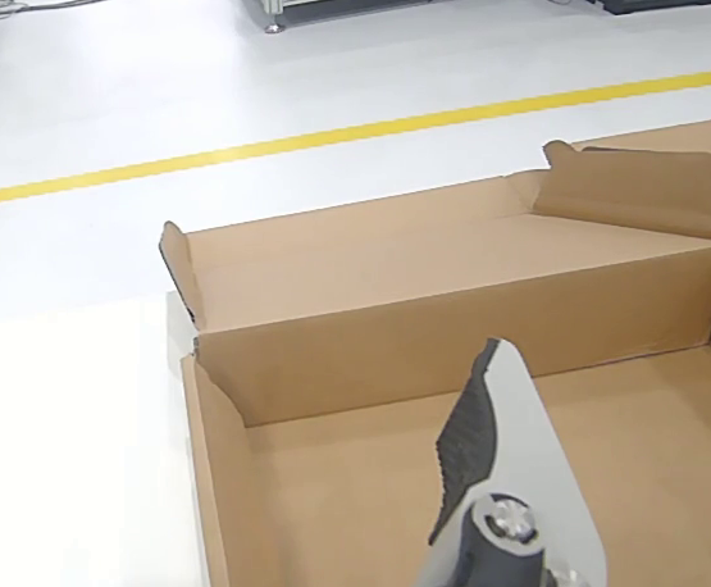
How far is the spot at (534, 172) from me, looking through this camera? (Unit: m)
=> ~0.637 m.
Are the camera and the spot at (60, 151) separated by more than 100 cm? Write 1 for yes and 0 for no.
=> 1
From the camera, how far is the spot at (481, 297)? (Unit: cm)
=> ~38.4 cm.
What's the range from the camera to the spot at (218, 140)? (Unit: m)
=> ~2.137 m.
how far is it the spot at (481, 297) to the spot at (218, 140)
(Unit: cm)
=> ~191.1 cm.
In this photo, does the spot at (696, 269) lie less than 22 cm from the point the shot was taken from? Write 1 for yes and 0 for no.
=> 0
